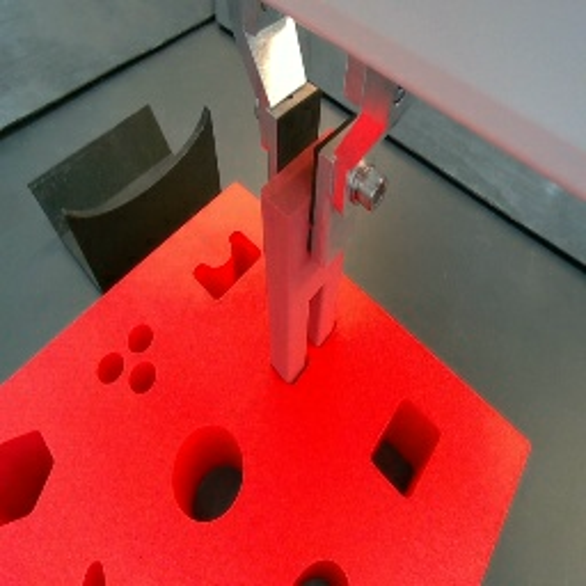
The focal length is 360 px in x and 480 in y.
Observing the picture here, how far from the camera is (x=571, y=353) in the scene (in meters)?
0.262

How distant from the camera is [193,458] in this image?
0.642ft

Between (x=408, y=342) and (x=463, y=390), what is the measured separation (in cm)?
3.5

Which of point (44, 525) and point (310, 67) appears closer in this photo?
point (44, 525)

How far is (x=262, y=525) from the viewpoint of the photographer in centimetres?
16.7

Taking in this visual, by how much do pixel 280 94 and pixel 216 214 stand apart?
147 mm

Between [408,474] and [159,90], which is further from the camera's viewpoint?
[159,90]

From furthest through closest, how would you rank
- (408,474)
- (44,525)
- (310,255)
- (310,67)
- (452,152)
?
(310,67) > (452,152) > (408,474) > (44,525) > (310,255)

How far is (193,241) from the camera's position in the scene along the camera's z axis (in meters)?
0.246

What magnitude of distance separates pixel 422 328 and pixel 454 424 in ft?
0.297

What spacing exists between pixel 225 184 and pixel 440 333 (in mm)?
215

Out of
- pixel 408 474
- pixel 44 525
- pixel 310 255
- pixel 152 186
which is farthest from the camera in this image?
pixel 152 186

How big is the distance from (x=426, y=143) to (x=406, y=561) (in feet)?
0.952

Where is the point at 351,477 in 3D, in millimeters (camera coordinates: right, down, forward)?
(32, 67, 177)

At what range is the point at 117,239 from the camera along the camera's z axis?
0.259 m

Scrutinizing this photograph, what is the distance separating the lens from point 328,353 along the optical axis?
20.7 centimetres

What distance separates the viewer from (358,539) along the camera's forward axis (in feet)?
0.538

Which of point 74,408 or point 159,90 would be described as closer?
point 74,408

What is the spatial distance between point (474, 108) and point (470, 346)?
234 mm

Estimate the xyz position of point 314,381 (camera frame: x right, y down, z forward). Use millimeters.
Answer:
(16, 36, 200)

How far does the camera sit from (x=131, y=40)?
1.424ft

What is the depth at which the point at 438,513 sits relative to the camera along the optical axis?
16.9 centimetres

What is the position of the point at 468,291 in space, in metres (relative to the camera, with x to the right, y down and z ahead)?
(0.146, -0.002, 0.286)
